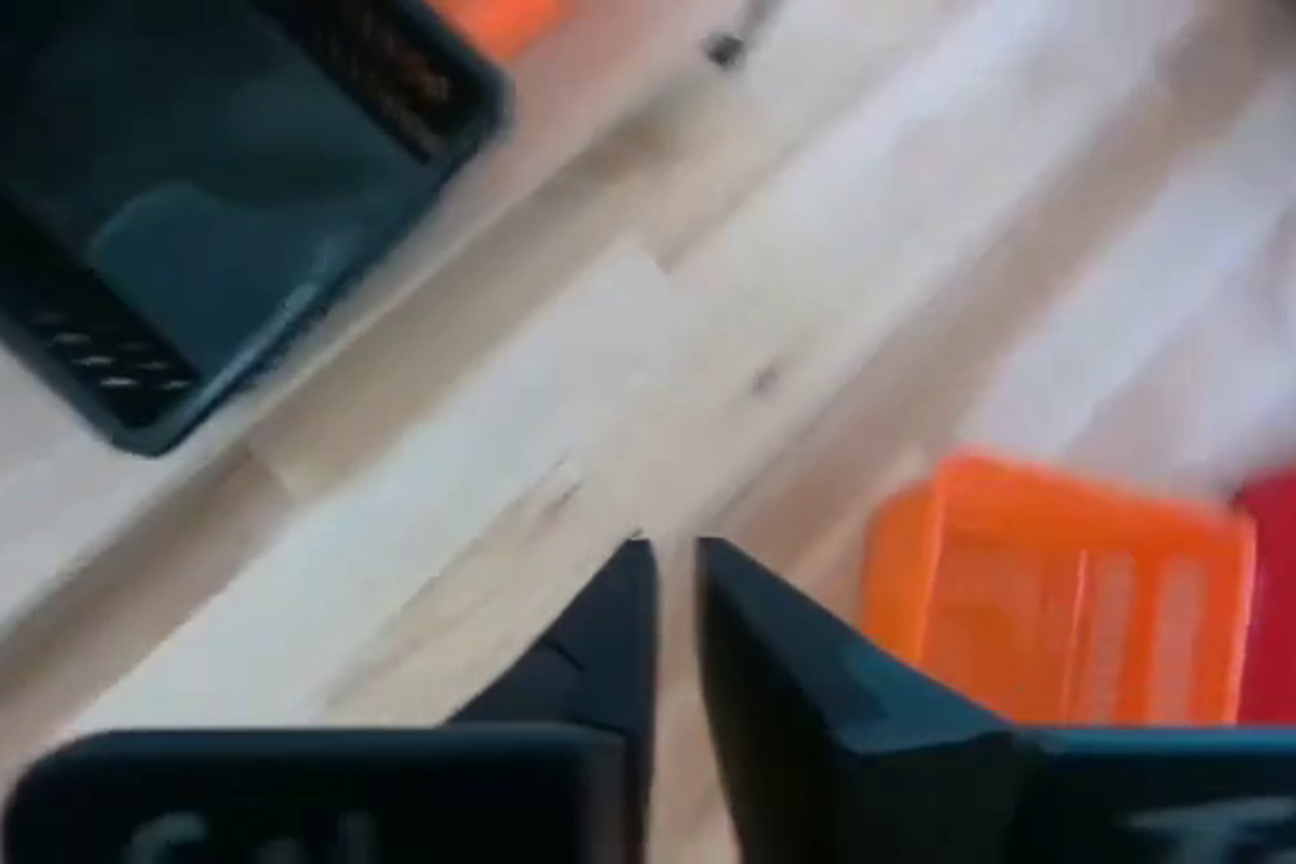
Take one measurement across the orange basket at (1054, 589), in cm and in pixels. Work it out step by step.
Actual size ≈ 13.4 cm
Opposite edges: (867, 564), (1244, 635)
Size in the image = √((1244 - 867)² + (635 - 564)²) = 384 px
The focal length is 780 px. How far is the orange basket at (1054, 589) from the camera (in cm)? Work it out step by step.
Distance = focal length × actual size / size in the image = 780 × 13.4 / 384 = 27.2 cm
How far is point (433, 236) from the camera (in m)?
0.23
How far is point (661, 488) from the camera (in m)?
0.28
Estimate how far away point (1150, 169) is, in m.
0.32
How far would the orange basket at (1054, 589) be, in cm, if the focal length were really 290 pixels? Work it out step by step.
Distance = focal length × actual size / size in the image = 290 × 13.4 / 384 = 10.1 cm
